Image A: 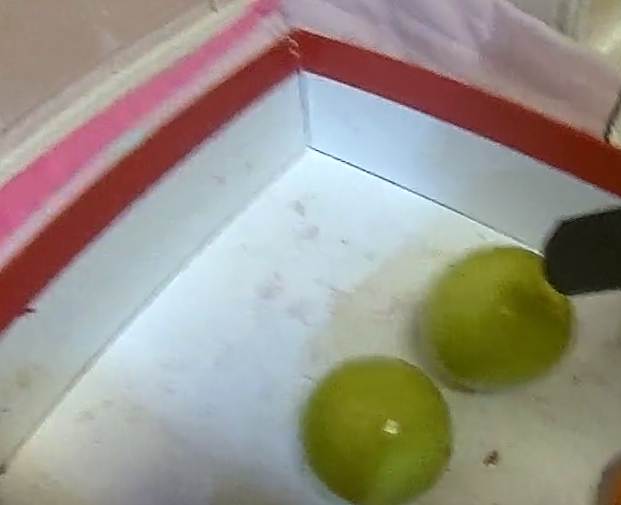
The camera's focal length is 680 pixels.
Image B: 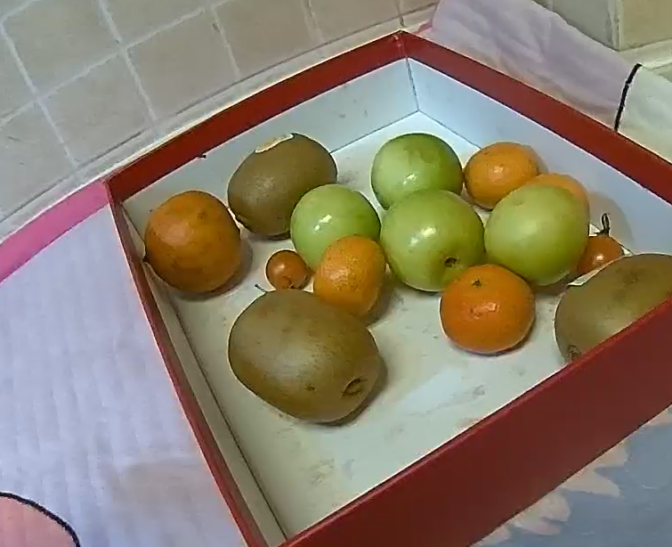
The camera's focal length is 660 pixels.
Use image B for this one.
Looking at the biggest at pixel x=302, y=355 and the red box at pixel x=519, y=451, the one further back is the biggest.
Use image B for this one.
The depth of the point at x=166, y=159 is 422 millimeters.
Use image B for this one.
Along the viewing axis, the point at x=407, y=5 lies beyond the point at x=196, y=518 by 278 millimeters.
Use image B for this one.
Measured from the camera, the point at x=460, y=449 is 195 millimeters away.
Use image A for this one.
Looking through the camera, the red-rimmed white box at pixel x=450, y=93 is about 253 millimeters away.
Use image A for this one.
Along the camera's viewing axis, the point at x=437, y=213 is 294 millimeters out.
